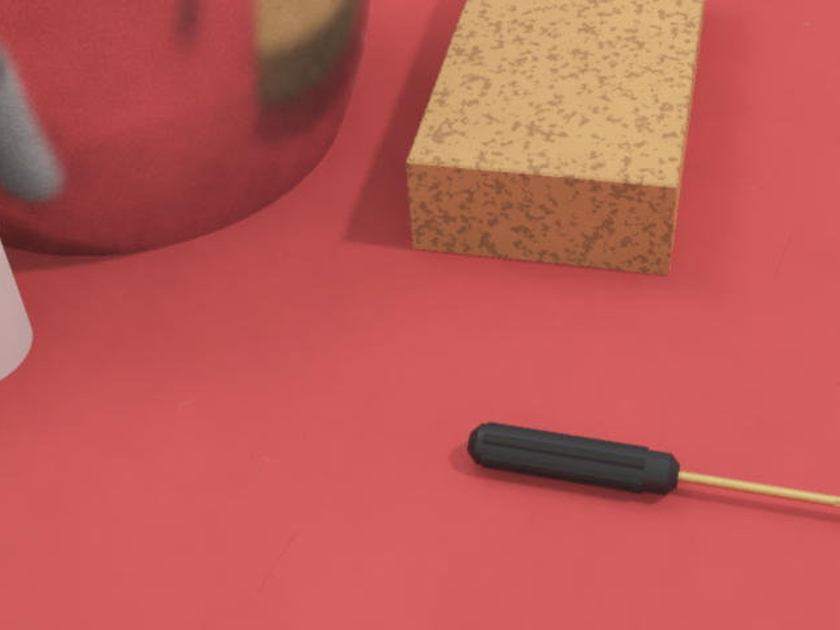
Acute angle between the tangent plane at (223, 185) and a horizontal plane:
74°
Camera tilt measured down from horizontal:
44°
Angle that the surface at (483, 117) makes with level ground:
0°
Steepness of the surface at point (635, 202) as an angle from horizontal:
90°
